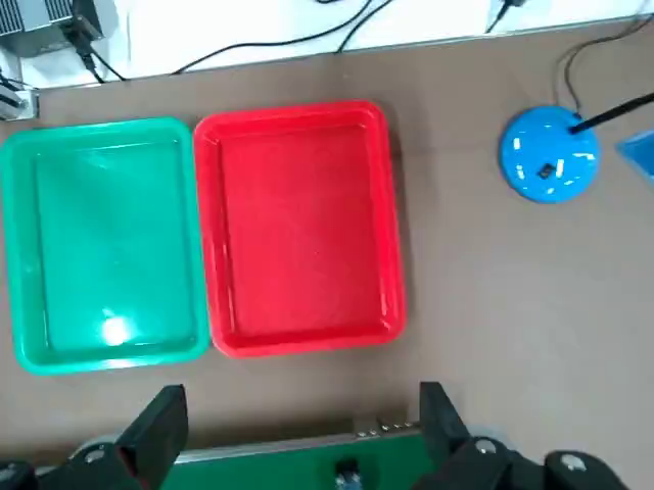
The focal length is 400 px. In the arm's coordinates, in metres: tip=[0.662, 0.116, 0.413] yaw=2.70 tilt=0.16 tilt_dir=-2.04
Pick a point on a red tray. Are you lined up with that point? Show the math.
Red tray: at (297, 224)
Where the gripper would land: (322, 297)
Offset right in the picture ≈ -0.034 m
Offset up in the picture ≈ 0.104 m
Picture right, in the arm's axes = (cos(yaw), sin(yaw)) = (cos(2.70), sin(2.70)) = (-0.904, 0.427)
Picture up, in the arm's axes = (-sin(yaw), cos(yaw)) = (-0.427, -0.904)
Move = offset right × picture right + offset up × picture up = -0.034 × (-0.904, 0.427) + 0.104 × (-0.427, -0.904) = (-0.014, -0.109) m
Goal = tip + move = (0.662, 0.116) + (-0.014, -0.109) = (0.648, 0.007) m
Length of the move = √((-0.014)² + (-0.109)²) = 0.110 m
Lined up (within 0.02 m)? 0.110 ≥ 0.02, so no
